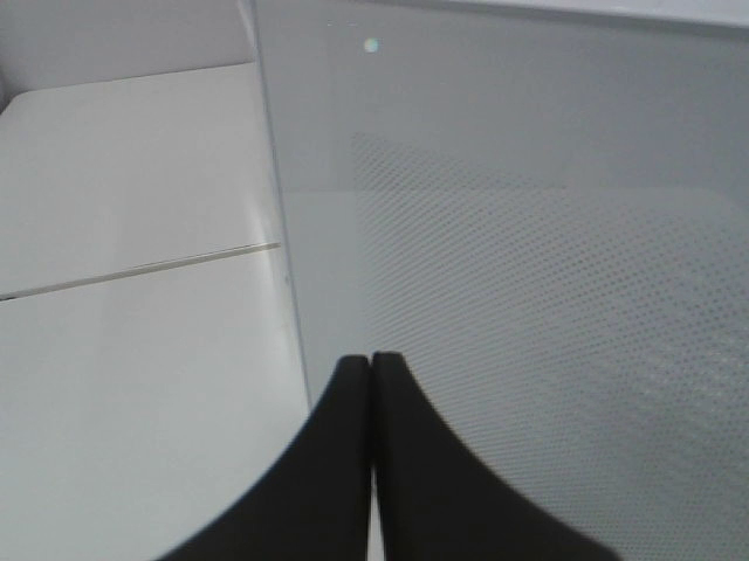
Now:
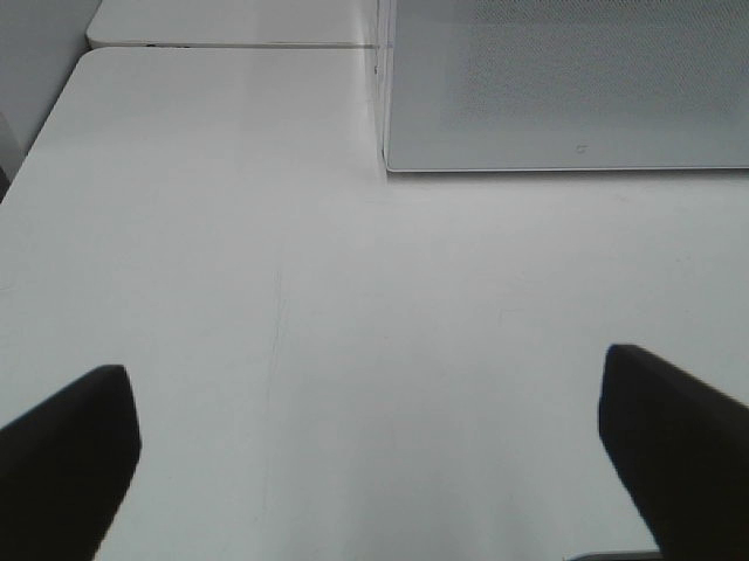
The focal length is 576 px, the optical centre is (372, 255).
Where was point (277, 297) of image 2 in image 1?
out of view
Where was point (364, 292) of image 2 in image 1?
out of view
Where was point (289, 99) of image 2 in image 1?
[166, 350]
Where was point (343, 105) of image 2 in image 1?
[249, 343]
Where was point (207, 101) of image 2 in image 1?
[35, 380]
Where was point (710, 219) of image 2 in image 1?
out of view
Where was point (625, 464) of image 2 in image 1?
on the gripper
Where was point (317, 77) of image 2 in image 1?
[207, 305]
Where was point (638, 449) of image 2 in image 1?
on the gripper
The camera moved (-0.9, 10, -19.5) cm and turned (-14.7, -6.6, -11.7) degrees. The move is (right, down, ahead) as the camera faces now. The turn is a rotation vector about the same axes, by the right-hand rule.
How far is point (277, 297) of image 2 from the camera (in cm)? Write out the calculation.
Same point in image 1: out of view, so can't triangulate
Depth: about 44.3 cm
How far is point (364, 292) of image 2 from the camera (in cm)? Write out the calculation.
Same point in image 1: out of view, so can't triangulate
Depth: about 44.6 cm
